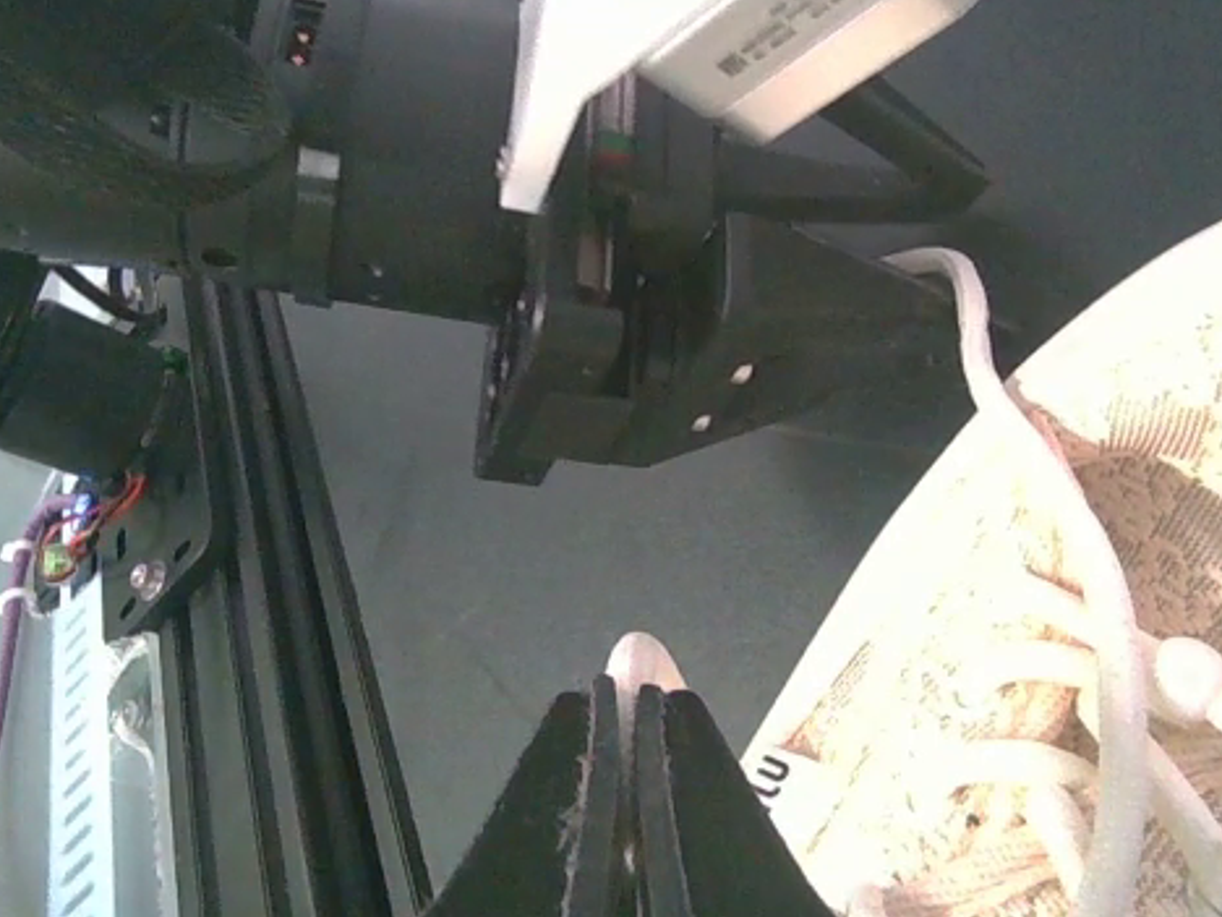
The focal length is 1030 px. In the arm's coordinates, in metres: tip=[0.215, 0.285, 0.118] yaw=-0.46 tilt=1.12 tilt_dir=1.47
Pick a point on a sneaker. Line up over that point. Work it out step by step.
Sneaker: pixel (1097, 748)
Going straight down, the gripper lands at: (880, 818)
Error right in the picture ~ 0.027 m
Error up in the picture ~ 0.007 m
Picture right, in the arm's axes = (cos(yaw), sin(yaw)) = (cos(-0.46), sin(-0.46)) = (0.896, -0.444)
Picture up, in the arm's axes = (-sin(yaw), cos(yaw)) = (0.444, 0.896)
Move = error right * picture right + error up * picture up = 0.027 * (0.896, -0.444) + 0.007 * (0.444, 0.896) = (0.027, -0.006) m
Goal = tip + move = (0.215, 0.285) + (0.027, -0.006) = (0.242, 0.279) m
Distance to move = sqrt(0.027**2 + (-0.006)**2) = 0.028 m
Lined up before moving (within 0.02 m)? 0.028 >= 0.02, so no
